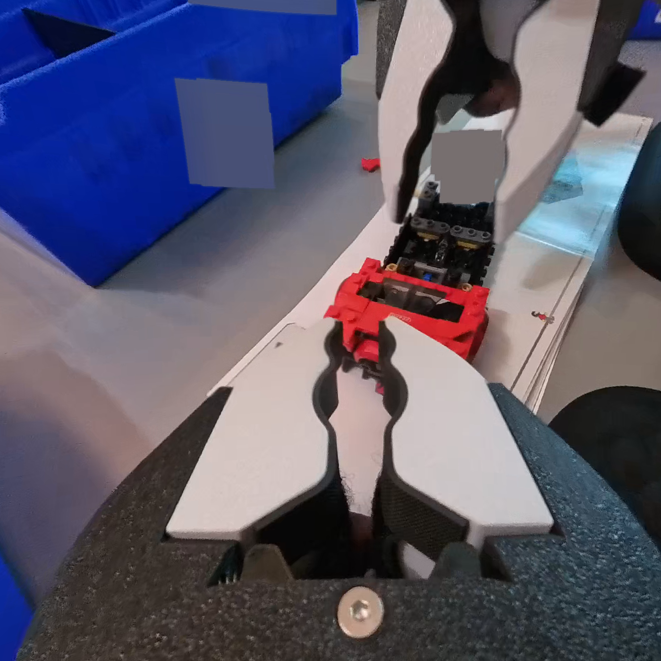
Guess how far point 329,177 is from the lens. [cm]
Roughly 29.2 cm from the viewpoint.

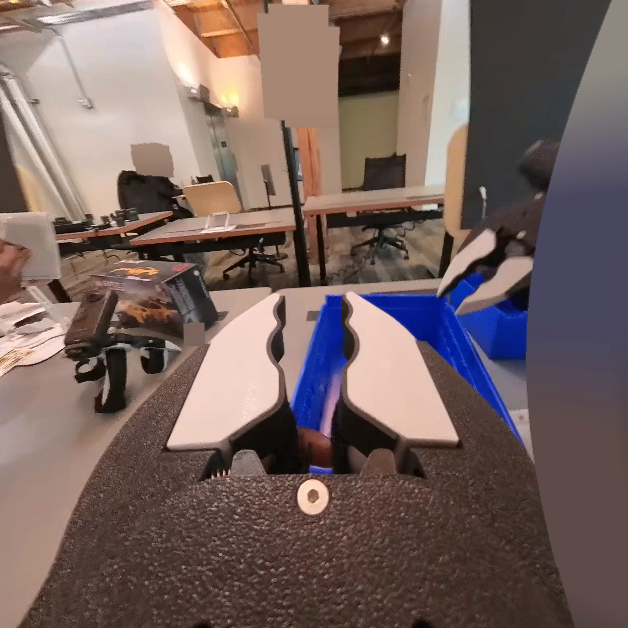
Guess how far point 3,461 is from the lens. [cm]
Roughly 35.9 cm from the viewpoint.

